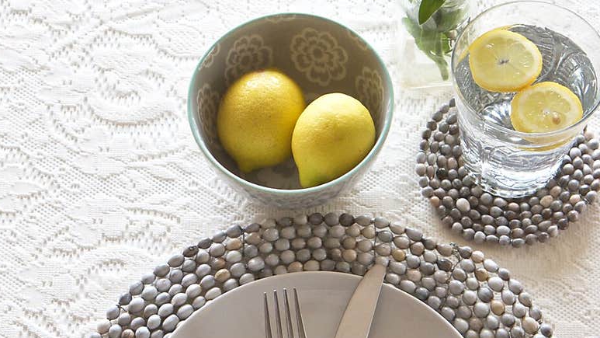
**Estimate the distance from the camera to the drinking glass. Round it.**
approximately 28 inches

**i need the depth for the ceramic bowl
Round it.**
approximately 29 inches

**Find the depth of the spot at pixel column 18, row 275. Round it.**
approximately 29 inches

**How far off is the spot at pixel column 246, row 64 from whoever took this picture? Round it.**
approximately 29 inches

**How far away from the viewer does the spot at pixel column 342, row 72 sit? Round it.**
approximately 29 inches

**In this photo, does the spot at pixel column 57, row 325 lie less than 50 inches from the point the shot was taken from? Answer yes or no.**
yes

